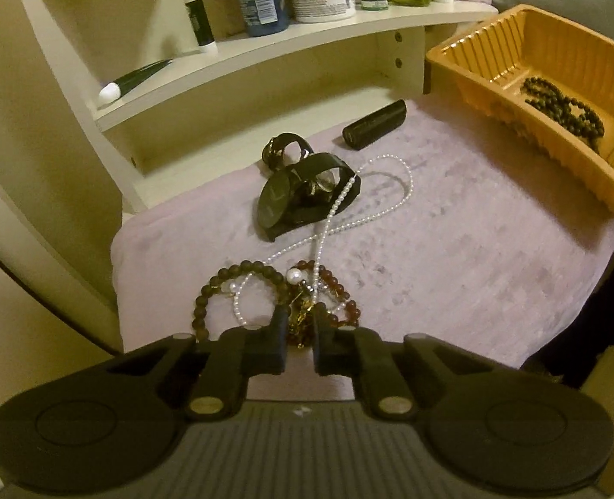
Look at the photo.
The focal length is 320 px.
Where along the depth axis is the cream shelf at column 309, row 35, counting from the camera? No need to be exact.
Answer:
22 cm
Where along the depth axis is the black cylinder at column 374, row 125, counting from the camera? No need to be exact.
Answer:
26 cm
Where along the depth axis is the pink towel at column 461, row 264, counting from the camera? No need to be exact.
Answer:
18 cm
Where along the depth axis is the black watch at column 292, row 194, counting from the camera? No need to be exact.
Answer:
20 cm
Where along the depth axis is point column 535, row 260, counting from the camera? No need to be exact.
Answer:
17 cm
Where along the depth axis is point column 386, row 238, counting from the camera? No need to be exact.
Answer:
20 cm
